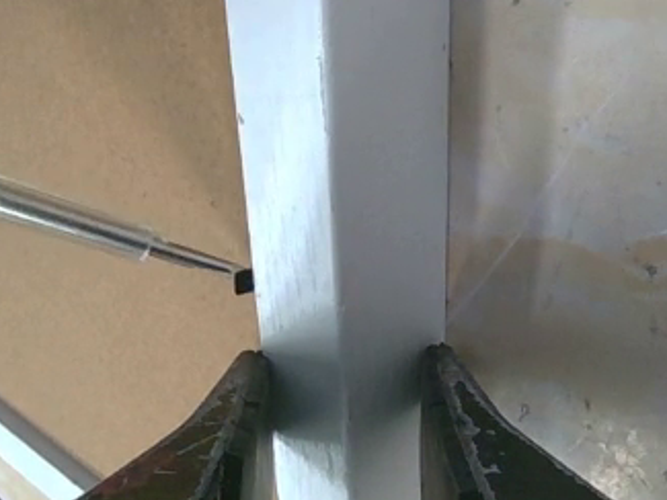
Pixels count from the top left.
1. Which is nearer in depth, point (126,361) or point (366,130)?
point (366,130)
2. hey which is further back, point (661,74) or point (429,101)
point (429,101)
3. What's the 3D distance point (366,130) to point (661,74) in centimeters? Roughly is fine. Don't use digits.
four centimetres
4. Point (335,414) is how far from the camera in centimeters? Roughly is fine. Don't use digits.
fourteen centimetres
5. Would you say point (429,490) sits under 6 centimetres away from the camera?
no
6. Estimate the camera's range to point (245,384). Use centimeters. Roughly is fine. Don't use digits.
twelve centimetres
